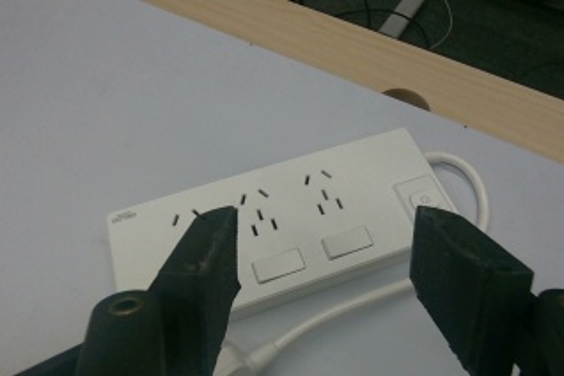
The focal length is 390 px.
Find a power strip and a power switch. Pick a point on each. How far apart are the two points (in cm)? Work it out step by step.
Power strip: pixel (325, 204), depth: about 24.6 cm
Power switch: pixel (350, 242), depth: about 23.3 cm
Offset in the image plane: about 2.7 cm
Depth offset = 24.6 - 23.3 = 1.3 cm
Distance = sqrt(offset in the image plane^2 + depth offset^2) = sqrt(2.7^2 + 1.3^2) = 3.0 cm
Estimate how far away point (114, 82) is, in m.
0.330
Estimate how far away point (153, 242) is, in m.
0.235
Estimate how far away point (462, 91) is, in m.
0.353
